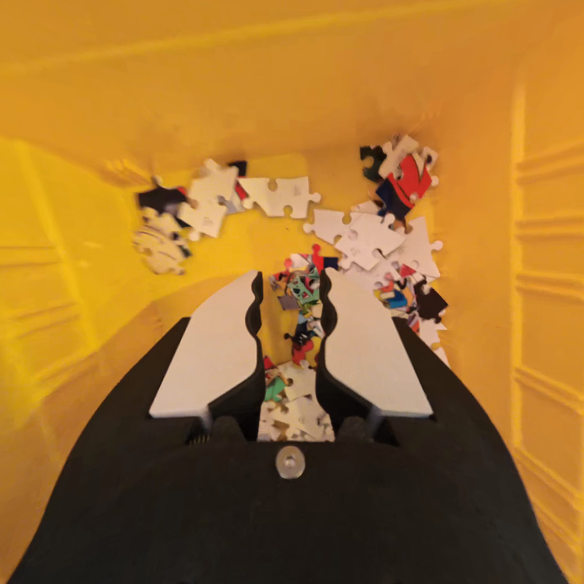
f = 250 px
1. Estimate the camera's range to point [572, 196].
0.081 m.
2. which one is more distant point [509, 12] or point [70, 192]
Point [70, 192].
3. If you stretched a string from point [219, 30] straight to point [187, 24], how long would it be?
0.009 m.
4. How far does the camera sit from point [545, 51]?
0.080 m.
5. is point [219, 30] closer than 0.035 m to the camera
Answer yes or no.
No.
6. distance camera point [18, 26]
0.062 m.
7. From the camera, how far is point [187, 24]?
0.068 m.
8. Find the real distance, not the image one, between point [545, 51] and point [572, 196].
0.048 m.
